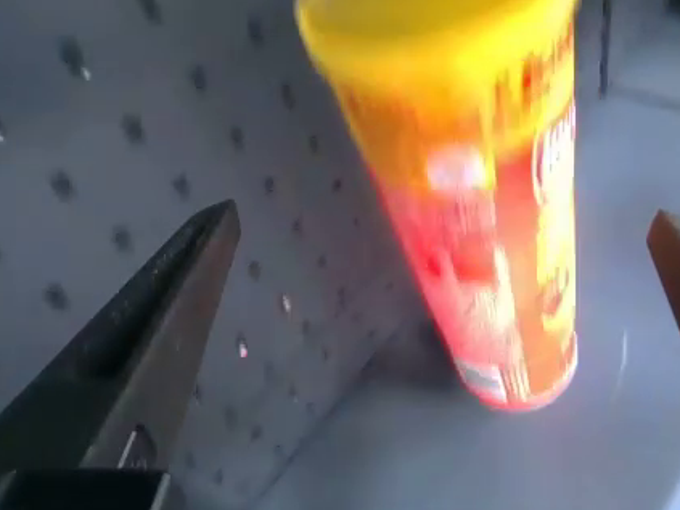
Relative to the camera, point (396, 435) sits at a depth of 25.7 centimetres.
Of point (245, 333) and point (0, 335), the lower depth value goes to point (0, 335).
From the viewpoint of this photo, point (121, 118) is 15.1 centimetres away.
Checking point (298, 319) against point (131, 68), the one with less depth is point (131, 68).
